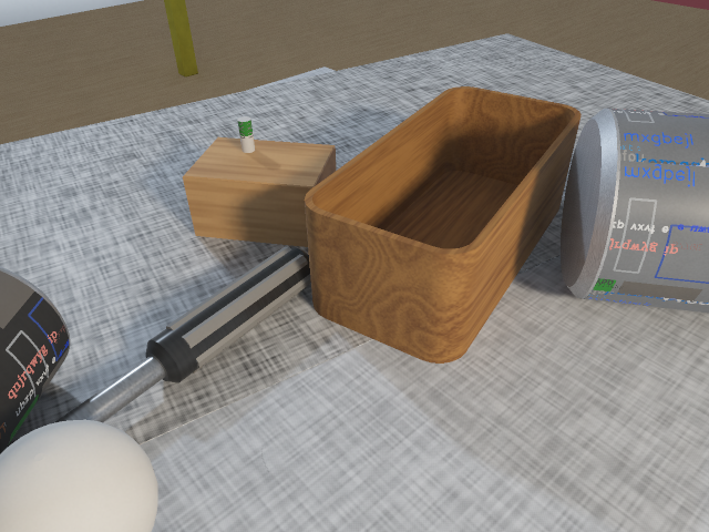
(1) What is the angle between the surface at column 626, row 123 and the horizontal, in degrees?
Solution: 7°.
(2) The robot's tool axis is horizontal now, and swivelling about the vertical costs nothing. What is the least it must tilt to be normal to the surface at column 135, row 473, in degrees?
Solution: 27°.
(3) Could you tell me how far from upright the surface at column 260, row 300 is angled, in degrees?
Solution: 22°.
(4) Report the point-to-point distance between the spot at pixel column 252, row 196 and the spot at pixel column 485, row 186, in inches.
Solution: 5 inches.
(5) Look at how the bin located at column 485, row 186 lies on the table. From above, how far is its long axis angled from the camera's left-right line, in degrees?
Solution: 58°.
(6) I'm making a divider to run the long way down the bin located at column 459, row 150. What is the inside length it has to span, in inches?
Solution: 5 inches.
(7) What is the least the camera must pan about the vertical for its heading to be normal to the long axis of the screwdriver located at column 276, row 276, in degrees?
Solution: 52°.
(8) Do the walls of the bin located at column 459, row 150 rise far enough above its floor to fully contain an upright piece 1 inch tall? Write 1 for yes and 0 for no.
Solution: 1
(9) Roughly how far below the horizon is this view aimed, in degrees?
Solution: 37°.
